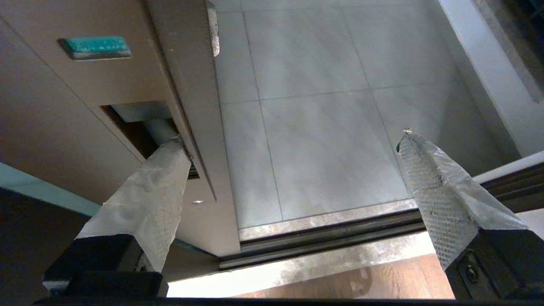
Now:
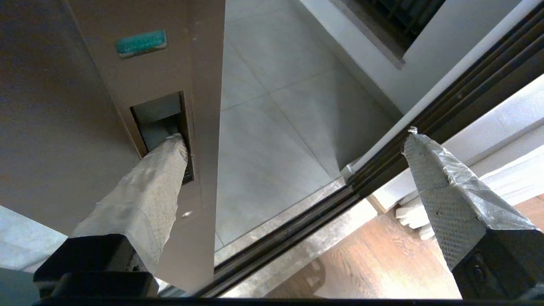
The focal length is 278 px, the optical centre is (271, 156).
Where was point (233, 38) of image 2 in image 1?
[351, 24]
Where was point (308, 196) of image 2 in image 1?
[378, 204]
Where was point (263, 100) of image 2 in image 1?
[363, 95]
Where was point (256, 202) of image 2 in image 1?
[325, 192]
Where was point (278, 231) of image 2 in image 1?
[336, 227]
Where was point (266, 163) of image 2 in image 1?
[346, 158]
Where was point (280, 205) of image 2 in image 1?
[347, 202]
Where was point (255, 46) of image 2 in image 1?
[372, 37]
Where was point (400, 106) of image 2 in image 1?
[518, 144]
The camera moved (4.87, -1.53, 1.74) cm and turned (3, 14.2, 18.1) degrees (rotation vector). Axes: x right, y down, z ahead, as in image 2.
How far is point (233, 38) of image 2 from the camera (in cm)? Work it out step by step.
Same point in image 1: (351, 24)
Lens distortion: small
Without the rotation = (351, 24) rotated by (-3, -14.2, -18.1) degrees = (240, 37)
Shift in x = 240 - 233 = 7 px, too small to triangulate
Estimated depth: about 163.2 cm
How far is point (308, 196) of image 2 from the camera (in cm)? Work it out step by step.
Same point in image 1: (378, 204)
Lens distortion: small
Without the rotation = (378, 204) rotated by (-3, -14.2, -18.1) degrees = (317, 192)
Shift in x = 317 - 308 = 9 px, too small to triangulate
Estimated depth: about 127.7 cm
